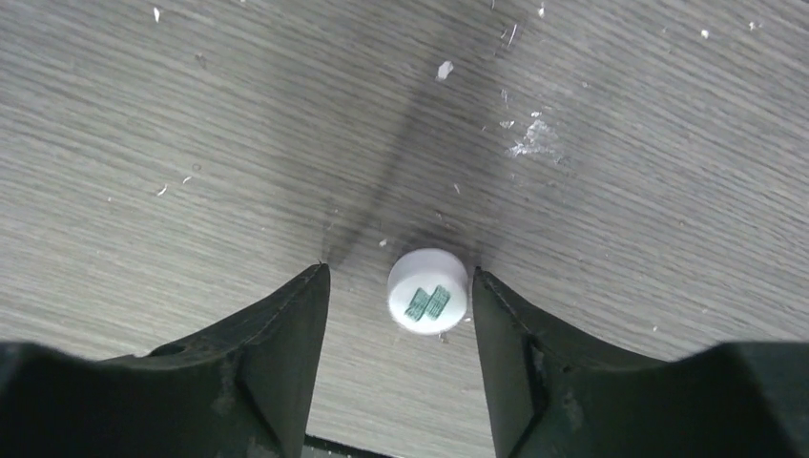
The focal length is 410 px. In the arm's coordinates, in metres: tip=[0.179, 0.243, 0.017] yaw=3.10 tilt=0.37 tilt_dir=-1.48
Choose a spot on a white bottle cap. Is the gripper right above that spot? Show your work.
White bottle cap: pixel (428, 279)
Spot straight below the gripper: (398, 276)
Error right in the image ~ 0.011 m
Error up in the image ~ 0.005 m
Image right, in the arm's axes = (cos(yaw), sin(yaw)) = (cos(3.10), sin(3.10)) = (-0.999, 0.042)
Image up, in the arm's axes = (-sin(yaw), cos(yaw)) = (-0.042, -0.999)
Move = error right * image right + error up * image up = 0.011 * (-0.999, 0.042) + 0.005 * (-0.042, -0.999) = (-0.011, -0.005) m
New position = tip + move = (0.179, 0.243) + (-0.011, -0.005) = (0.168, 0.238) m
Distance to move = sqrt((-0.011)**2 + (-0.005)**2) = 0.012 m
Lined up (within 0.02 m)? 0.012 < 0.02, so yes
